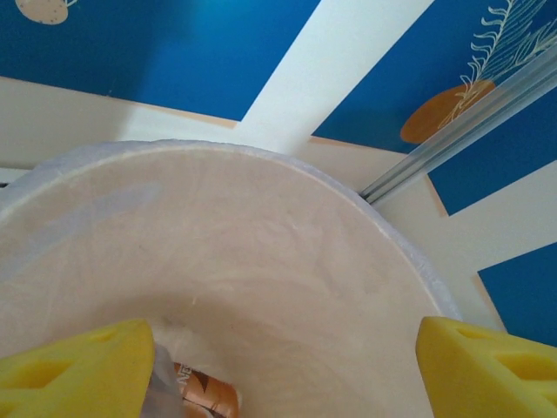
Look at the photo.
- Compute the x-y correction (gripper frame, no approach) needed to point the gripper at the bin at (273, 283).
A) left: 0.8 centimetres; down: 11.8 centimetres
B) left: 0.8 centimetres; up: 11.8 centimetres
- A) left: 0.8 centimetres; down: 11.8 centimetres
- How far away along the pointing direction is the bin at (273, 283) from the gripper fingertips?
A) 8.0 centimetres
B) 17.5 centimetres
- B) 17.5 centimetres
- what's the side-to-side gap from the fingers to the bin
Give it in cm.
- left: 0.8 centimetres
